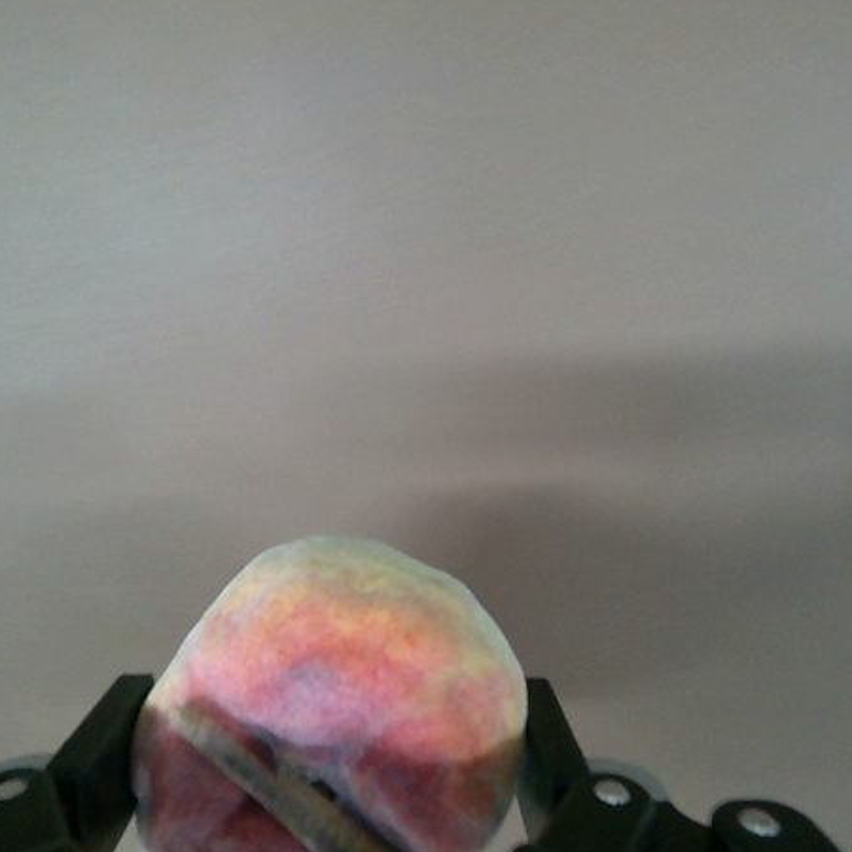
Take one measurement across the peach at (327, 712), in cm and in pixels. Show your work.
Real span ≈ 6.9 cm
Edge pixels: (142, 712), (525, 712)
Span in pixels = 525 − 142 = 383 px
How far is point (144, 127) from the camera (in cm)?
24.8
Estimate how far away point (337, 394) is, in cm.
25.8
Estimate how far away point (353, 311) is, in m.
0.25
